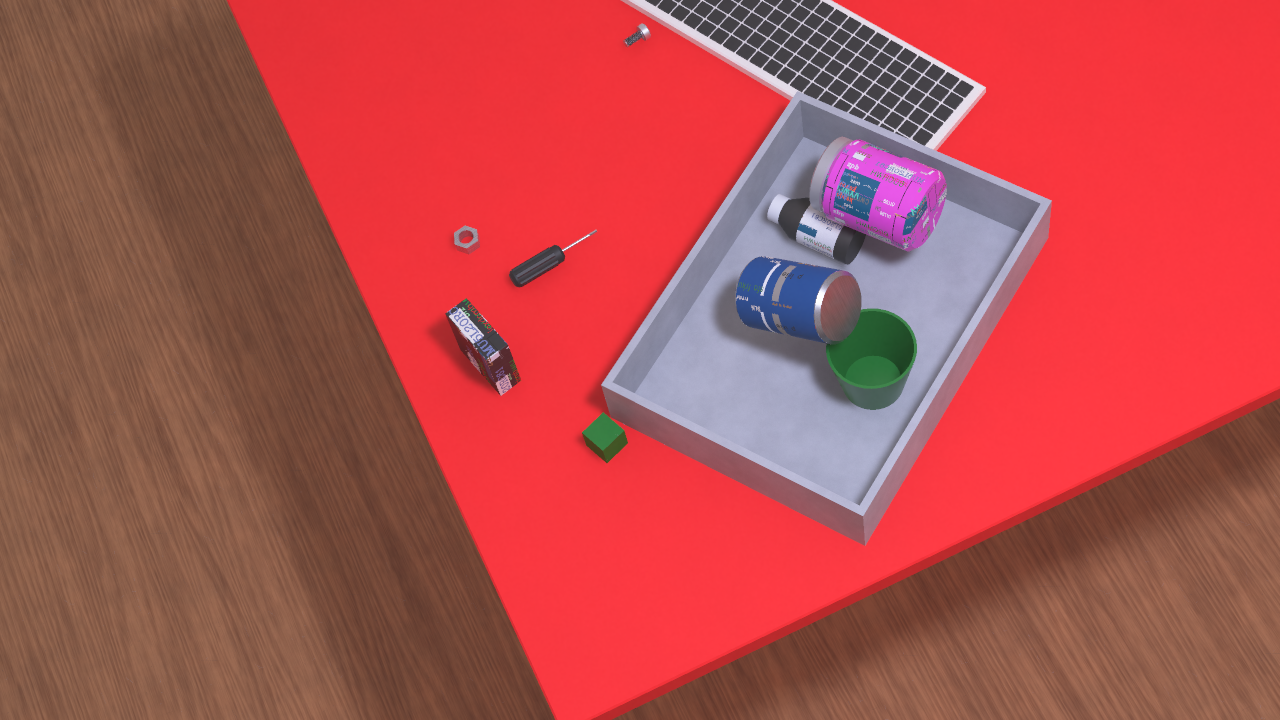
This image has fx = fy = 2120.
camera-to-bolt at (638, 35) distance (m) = 2.41
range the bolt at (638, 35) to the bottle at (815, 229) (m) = 0.35
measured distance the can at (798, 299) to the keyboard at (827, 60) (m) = 0.39
